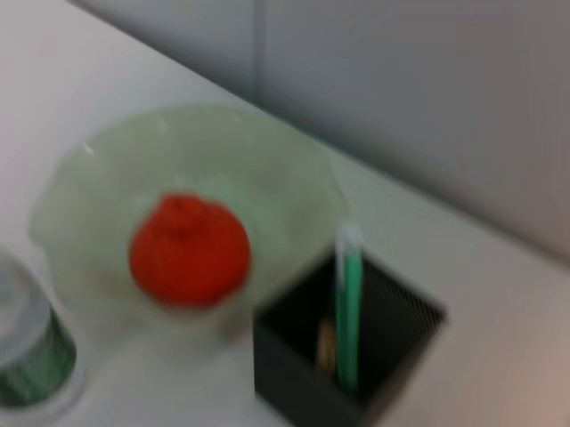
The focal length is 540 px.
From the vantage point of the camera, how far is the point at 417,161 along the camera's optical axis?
0.485 meters

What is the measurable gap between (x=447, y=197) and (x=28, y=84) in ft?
1.391

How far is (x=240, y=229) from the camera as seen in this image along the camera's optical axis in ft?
1.232

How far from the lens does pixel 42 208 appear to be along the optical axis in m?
0.382

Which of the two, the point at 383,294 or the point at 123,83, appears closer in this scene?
the point at 383,294

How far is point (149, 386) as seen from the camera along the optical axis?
13.85 inches

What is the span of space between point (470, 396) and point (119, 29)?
21.31 inches

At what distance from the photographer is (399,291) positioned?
11.03 inches

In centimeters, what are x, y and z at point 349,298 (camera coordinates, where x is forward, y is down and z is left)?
(28.1, 4.4, -3.1)

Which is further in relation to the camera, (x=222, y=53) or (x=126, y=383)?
(x=222, y=53)

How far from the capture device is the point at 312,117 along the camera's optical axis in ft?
1.752

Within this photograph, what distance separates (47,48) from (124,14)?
9.2 cm

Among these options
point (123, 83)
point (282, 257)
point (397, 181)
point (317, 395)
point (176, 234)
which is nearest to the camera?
point (317, 395)

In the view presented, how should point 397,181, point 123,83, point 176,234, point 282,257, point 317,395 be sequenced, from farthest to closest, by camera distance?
point 123,83 → point 397,181 → point 282,257 → point 176,234 → point 317,395

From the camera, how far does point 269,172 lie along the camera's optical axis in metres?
0.448

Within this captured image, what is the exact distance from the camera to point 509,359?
1.222 feet

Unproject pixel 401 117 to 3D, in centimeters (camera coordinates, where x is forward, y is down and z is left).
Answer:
(46.5, -8.3, -9.5)

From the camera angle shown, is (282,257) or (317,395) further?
(282,257)

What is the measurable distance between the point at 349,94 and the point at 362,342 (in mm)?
236

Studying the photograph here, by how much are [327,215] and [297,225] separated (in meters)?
0.025

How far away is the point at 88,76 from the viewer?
56.0 centimetres

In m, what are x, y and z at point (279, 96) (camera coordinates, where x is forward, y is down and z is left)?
(0.546, -0.120, 0.012)

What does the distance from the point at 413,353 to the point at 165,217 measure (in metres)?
0.180
